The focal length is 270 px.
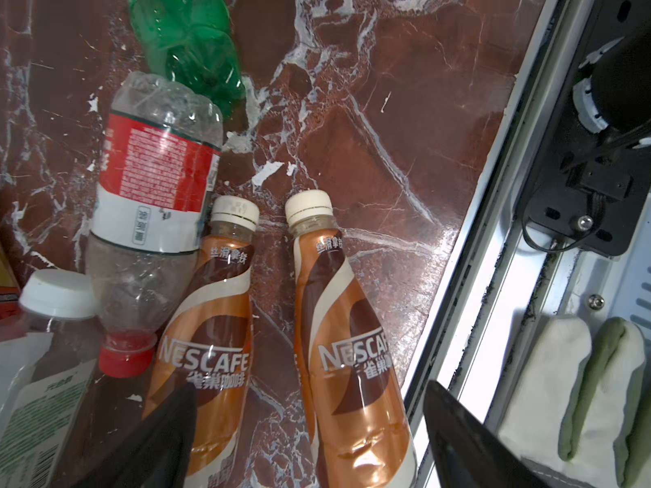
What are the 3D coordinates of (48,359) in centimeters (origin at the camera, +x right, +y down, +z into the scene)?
(-16.6, 6.5, 15.4)

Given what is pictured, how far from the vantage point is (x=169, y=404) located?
3.08 inches

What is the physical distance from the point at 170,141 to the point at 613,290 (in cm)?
29.6

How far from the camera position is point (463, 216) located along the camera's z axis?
0.209 meters

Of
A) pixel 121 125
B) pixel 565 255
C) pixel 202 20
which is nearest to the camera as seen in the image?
pixel 121 125

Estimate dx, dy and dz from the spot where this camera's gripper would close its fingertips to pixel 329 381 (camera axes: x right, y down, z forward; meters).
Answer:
(0.009, 0.016, 0.048)

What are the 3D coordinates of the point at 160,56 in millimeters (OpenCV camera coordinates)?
(-103, -109, 163)

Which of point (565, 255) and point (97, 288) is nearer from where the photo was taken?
point (97, 288)

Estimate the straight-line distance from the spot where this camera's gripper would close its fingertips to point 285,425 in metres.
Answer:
0.129

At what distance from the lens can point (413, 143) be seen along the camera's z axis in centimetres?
21.2

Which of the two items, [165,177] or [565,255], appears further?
[565,255]

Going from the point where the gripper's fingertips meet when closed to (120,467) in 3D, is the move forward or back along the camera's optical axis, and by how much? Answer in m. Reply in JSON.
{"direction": "back", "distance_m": 0.036}

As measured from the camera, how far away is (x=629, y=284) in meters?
0.200

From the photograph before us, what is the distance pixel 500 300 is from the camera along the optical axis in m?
0.204

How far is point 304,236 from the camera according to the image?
172 mm

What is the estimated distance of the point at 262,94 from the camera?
216 mm

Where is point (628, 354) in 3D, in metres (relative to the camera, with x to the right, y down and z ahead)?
(0.181, 0.062, 0.175)

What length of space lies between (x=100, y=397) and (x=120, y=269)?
125mm

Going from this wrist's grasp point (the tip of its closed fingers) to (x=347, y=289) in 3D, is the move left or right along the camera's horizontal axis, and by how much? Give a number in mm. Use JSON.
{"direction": "right", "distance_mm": 19}

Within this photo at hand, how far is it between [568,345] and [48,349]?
0.314 metres

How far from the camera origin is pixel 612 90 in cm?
18.3

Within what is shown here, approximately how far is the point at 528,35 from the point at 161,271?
1.006 feet

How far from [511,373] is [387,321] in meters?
0.089

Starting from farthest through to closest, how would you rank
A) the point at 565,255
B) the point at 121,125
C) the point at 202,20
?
the point at 565,255 → the point at 202,20 → the point at 121,125

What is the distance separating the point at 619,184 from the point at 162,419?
0.915ft

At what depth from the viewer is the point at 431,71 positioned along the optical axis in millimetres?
216
